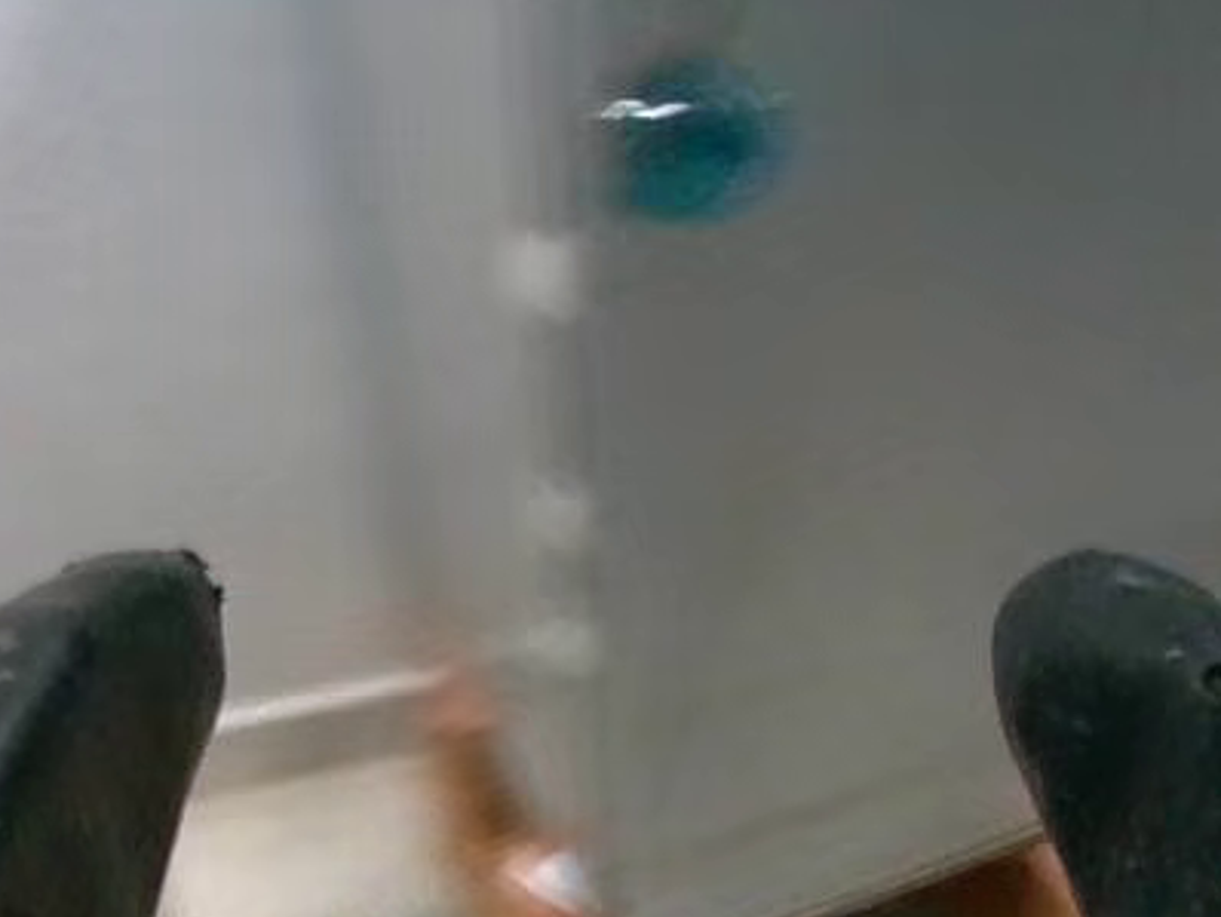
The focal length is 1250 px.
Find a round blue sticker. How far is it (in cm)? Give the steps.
Position in the image: (688, 139)
Opposite edges: (622, 207), (752, 77)
Size in the image = sqrt((752 - 622)^2 + (207 - 77)^2) = 184 px
Real size: about 6.8 cm
Depth = focal length * real size / size in the image = 1250 * 6.8 / 184 = 46.2 cm
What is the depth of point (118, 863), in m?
0.079
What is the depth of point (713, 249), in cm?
49.8
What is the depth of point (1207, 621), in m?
0.081
